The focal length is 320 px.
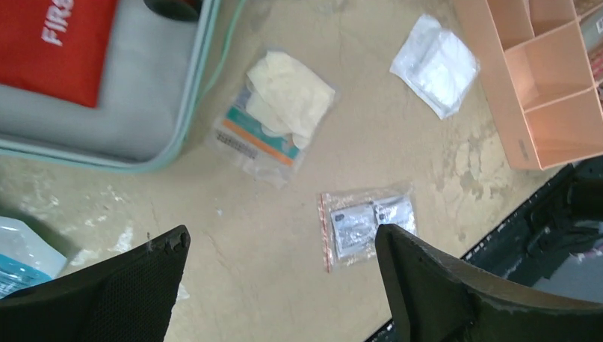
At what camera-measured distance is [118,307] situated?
0.092m

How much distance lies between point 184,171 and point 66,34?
0.451ft

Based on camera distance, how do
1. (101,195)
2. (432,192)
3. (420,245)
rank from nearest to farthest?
(420,245)
(101,195)
(432,192)

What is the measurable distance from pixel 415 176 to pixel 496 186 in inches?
5.60

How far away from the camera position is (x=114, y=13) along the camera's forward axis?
10.42 inches

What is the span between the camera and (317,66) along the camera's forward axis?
34.7 centimetres

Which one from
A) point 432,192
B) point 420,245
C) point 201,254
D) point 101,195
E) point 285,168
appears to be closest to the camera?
point 420,245

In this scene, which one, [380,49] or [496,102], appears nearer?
[380,49]

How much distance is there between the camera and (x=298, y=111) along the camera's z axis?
330mm

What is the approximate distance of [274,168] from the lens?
0.333 m

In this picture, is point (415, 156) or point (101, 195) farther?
point (415, 156)

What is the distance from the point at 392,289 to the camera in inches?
5.45

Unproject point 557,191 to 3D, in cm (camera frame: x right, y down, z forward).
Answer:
(38.6, 3.0, 47.3)

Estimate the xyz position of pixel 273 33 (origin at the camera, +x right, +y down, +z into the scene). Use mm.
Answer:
(-28, -140, 330)

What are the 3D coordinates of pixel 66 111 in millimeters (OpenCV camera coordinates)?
(-191, -49, 262)

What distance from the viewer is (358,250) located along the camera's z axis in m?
0.364

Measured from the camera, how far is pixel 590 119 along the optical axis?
0.391 meters

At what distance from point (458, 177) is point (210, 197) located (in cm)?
31.5

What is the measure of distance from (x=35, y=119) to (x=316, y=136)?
246mm

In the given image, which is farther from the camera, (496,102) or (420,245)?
(496,102)

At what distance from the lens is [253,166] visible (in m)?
0.326

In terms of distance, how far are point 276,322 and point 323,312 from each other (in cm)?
5.6

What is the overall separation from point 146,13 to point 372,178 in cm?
27.8
